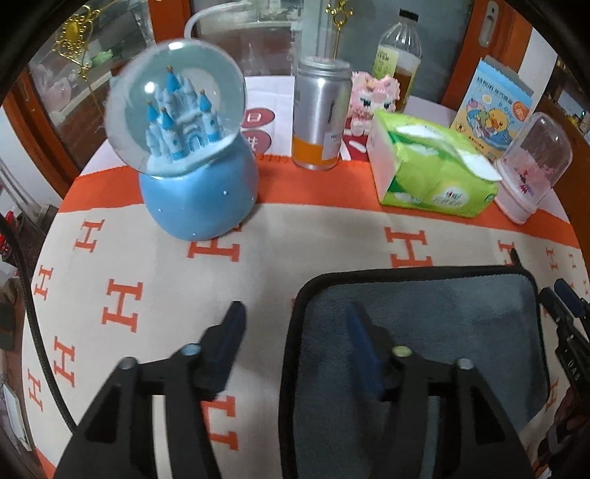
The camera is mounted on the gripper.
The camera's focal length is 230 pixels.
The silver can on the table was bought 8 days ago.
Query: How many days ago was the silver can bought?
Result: The silver can was bought 8 days ago.
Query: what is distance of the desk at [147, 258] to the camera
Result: About 0.174 m
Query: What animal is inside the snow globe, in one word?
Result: Castle
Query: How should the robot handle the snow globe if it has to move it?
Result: Gently, keeping it upright
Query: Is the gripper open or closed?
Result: It is open
